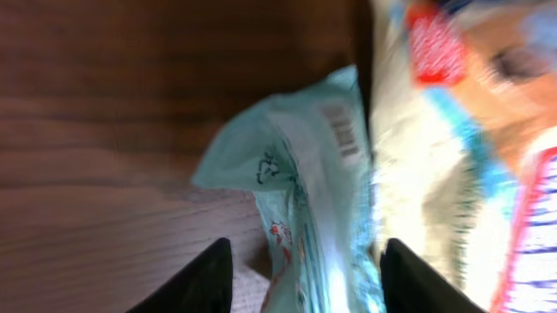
end-effector offset to the pale green packet:
0.005 metres left, 0.022 metres up and 0.025 metres forward
